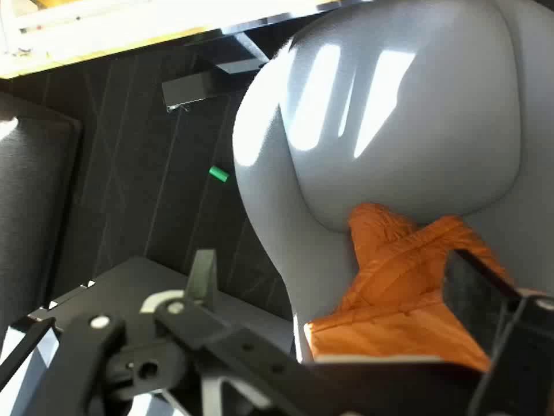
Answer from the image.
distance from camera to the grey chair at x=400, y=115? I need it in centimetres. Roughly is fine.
85 centimetres
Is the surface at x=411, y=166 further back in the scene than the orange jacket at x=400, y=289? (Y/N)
Y
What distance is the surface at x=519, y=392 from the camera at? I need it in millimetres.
78 millimetres
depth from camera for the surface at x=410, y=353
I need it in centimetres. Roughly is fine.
65 centimetres
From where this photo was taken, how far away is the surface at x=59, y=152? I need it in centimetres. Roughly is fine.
127 centimetres
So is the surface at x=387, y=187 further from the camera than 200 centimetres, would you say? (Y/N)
N
